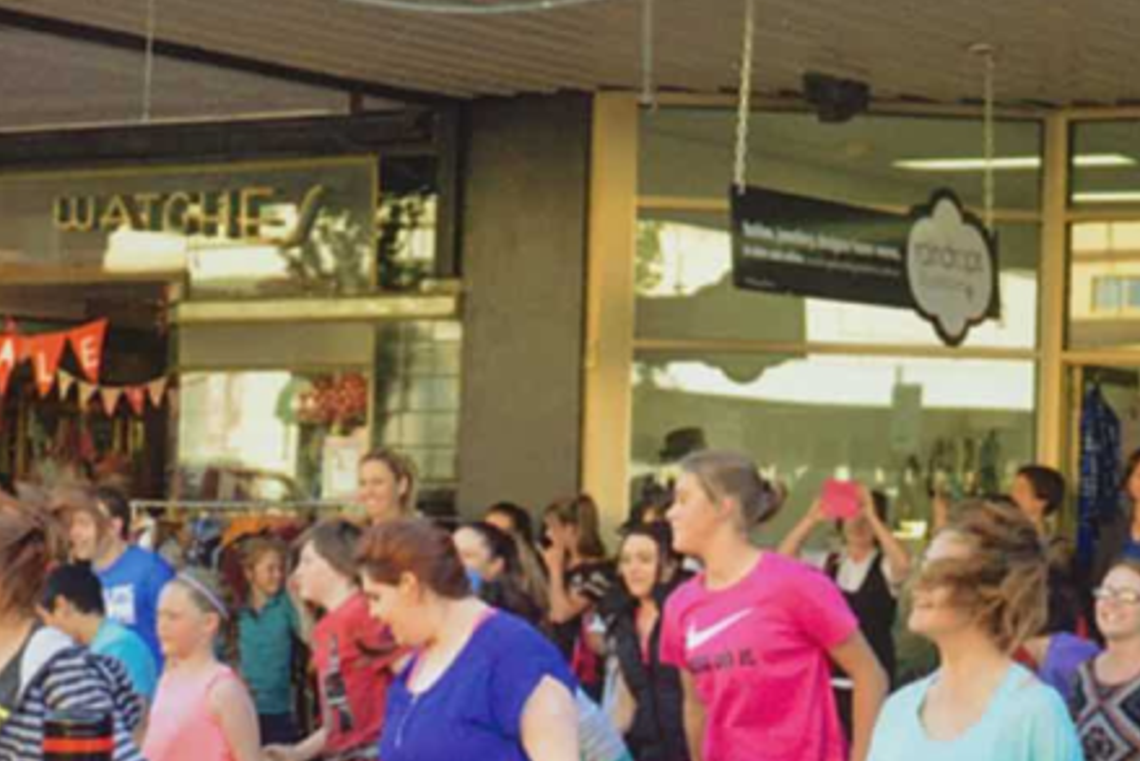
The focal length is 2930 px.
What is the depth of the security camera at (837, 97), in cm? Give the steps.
Endpoints: (802, 98), (873, 98)
Physical size ≈ 37.1 cm
Apparent size = 873 - 802 = 71 px
Depth = focal length × physical size / apparent size = 2930 × 37.1 / 71 = 1531.0 cm
